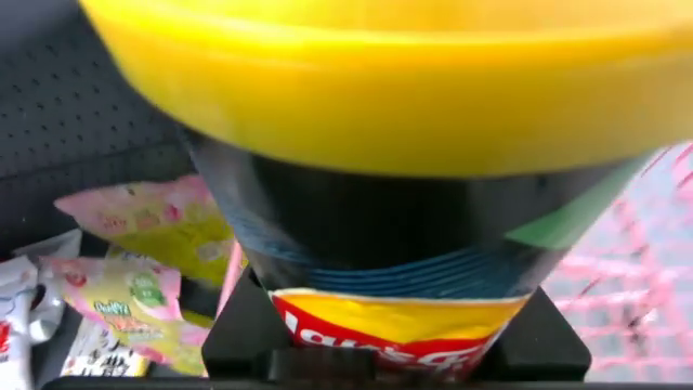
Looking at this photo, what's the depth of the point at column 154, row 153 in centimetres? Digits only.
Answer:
44.5
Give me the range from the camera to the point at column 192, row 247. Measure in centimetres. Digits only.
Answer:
39.5
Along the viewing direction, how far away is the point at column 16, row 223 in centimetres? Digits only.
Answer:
58.0
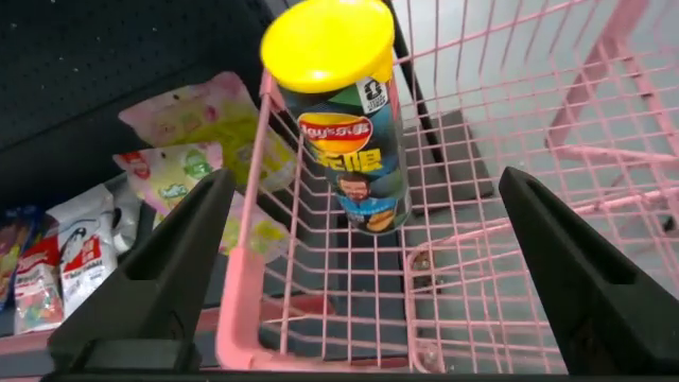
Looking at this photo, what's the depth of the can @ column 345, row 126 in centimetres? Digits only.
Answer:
20.5
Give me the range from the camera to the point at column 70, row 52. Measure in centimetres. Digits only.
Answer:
46.5
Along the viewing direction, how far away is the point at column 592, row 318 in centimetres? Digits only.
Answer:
7.6
